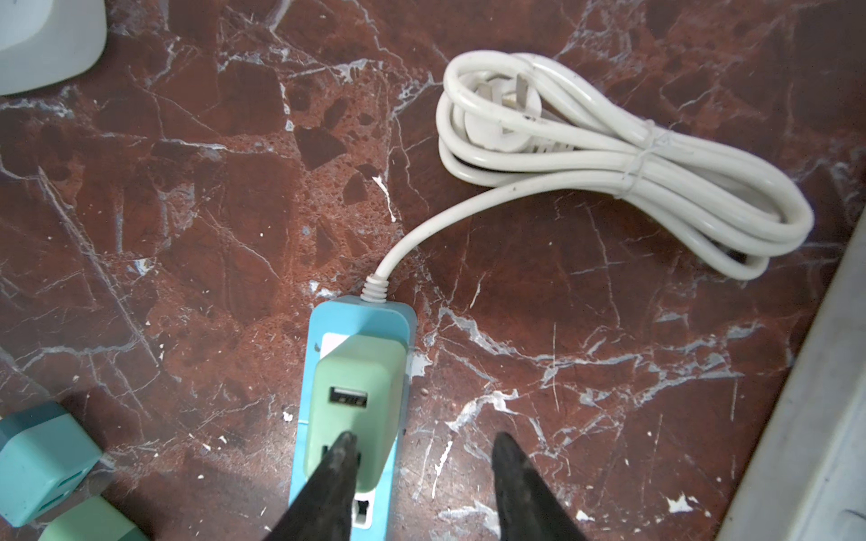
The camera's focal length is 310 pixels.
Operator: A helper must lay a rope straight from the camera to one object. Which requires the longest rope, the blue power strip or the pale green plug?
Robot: the blue power strip
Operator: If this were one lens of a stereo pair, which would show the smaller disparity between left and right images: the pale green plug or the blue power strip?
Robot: the blue power strip
